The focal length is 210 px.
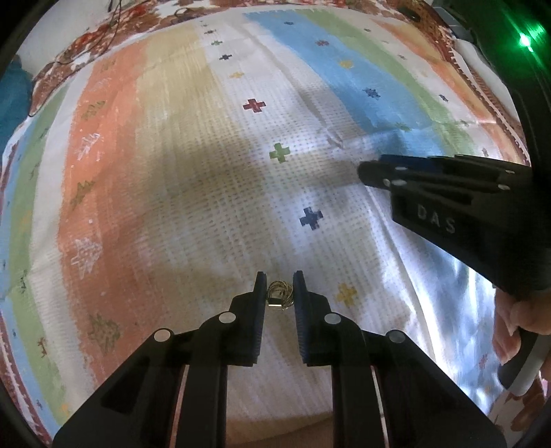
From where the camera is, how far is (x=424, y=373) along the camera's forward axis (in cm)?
4.3

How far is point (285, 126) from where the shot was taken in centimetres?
16.3

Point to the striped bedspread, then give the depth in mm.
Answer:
[193, 193], 144 mm

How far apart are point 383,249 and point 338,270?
1.57 inches

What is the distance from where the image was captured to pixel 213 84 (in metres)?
0.177

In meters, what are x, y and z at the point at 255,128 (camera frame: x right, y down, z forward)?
(-0.019, -0.082, 0.161)

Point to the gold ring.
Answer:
(279, 295)

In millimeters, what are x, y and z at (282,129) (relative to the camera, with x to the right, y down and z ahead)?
(2, -82, 162)

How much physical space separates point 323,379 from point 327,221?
4.45 inches

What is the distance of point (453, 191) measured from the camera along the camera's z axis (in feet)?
0.198

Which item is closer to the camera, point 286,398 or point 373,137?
point 286,398

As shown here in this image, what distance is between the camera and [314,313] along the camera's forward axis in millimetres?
82

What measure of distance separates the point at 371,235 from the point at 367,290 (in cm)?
4.0

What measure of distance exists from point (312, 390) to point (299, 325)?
8.4cm

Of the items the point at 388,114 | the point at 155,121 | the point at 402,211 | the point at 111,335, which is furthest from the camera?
the point at 388,114

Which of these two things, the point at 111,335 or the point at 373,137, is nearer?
the point at 111,335

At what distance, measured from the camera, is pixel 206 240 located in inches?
5.38

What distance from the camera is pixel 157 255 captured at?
0.132 meters

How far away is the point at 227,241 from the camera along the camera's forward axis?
0.138 m
